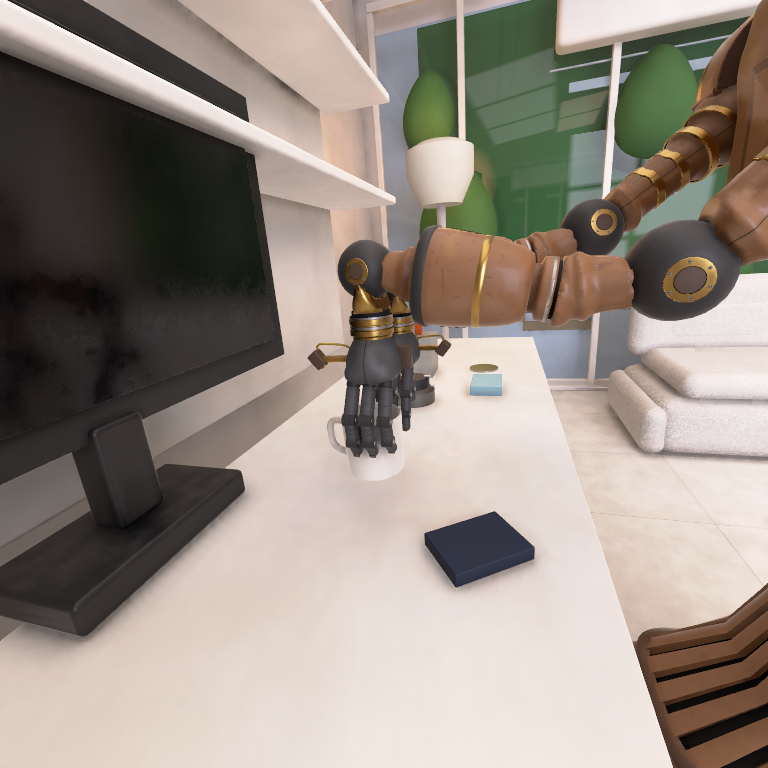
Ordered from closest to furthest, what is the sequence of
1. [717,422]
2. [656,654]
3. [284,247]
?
[656,654] < [284,247] < [717,422]

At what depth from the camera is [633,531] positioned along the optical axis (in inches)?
63.43

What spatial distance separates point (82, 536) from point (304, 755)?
1.462ft

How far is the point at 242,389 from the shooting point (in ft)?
4.208

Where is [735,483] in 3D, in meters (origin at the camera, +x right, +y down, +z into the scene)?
(1.648, 0.466, 1.870)

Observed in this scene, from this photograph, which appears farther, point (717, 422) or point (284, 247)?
point (717, 422)

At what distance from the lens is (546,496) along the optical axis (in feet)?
2.184

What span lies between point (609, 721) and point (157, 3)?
1.536 m

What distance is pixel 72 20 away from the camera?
1.666 feet

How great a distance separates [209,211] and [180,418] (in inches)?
21.64

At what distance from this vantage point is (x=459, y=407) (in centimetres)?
108.8

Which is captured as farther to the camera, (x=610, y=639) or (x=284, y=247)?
(x=284, y=247)

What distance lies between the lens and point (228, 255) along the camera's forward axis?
2.572 feet

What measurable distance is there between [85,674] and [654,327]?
3026 millimetres

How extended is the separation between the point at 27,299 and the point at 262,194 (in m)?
1.076

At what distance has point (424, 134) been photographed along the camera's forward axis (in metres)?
2.979

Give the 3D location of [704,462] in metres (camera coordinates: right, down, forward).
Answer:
(1.659, 0.406, 2.064)

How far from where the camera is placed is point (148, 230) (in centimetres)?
60.8

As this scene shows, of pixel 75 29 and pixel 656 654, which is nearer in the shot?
pixel 75 29

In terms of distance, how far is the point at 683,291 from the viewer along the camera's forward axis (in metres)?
0.373

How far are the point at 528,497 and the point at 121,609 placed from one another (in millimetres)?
604

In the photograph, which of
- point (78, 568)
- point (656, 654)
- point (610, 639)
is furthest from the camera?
point (656, 654)

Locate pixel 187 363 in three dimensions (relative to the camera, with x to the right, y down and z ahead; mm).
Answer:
(-338, -35, 686)
